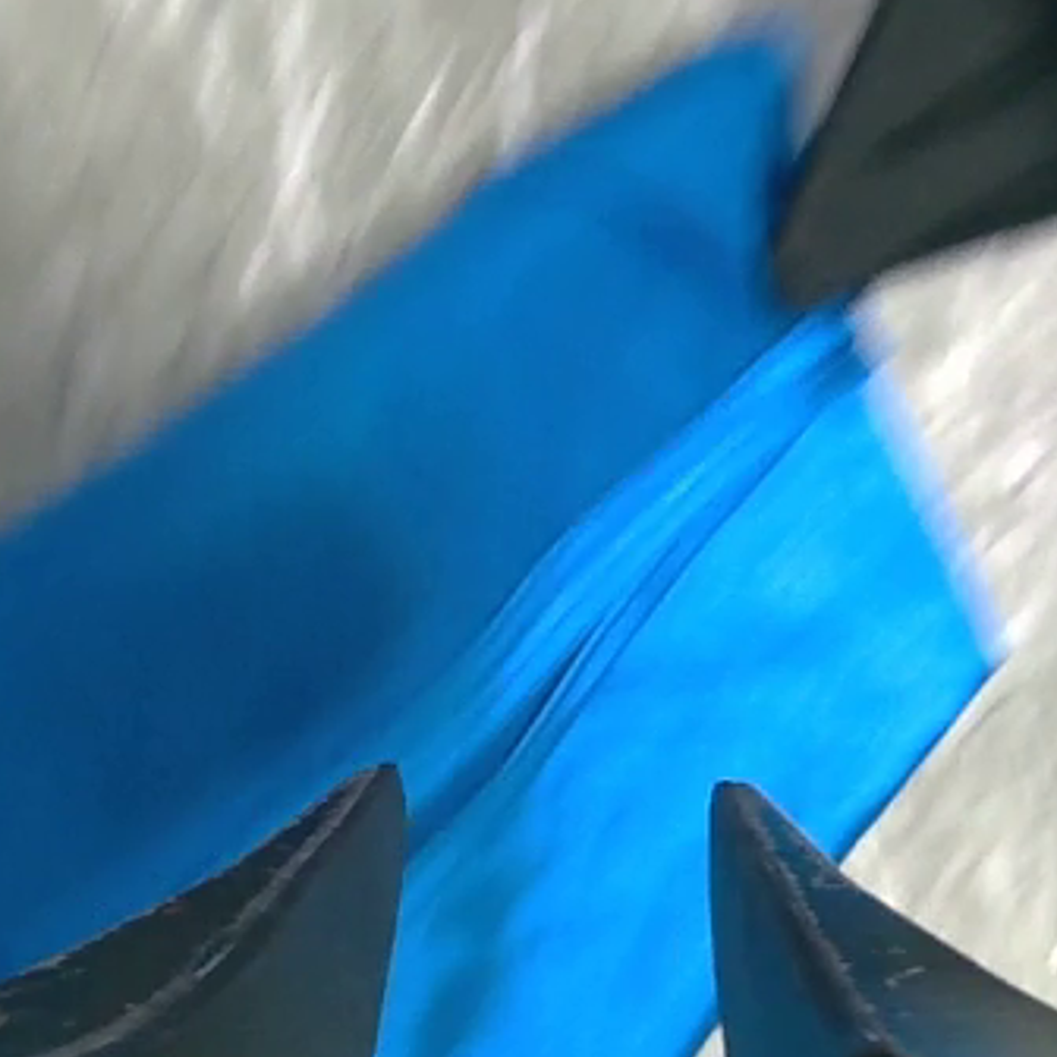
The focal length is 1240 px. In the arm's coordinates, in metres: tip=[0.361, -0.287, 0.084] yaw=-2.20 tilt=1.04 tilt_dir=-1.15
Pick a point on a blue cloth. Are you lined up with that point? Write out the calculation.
Blue cloth: at (552, 533)
Spot straight below the gripper: (310, 756)
Error right in the picture ≈ 0.048 m
Error up in the picture ≈ 0.038 m
Picture right, in the arm's axes = (cos(yaw), sin(yaw)) = (cos(-2.20), sin(-2.20)) = (-0.589, -0.808)
Picture up, in the arm's axes = (-sin(yaw), cos(yaw)) = (0.808, -0.589)
Move = error right × picture right + error up × picture up = 0.048 × (-0.589, -0.808) + 0.038 × (0.808, -0.589) = (0.002, -0.061) m
New position = tip + move = (0.361, -0.287) + (0.002, -0.061) = (0.363, -0.348) m
Distance to move = √(0.002² + (-0.061)²) = 0.061 m
Lined up (within 0.02 m)? 0.061 ≥ 0.02, so no
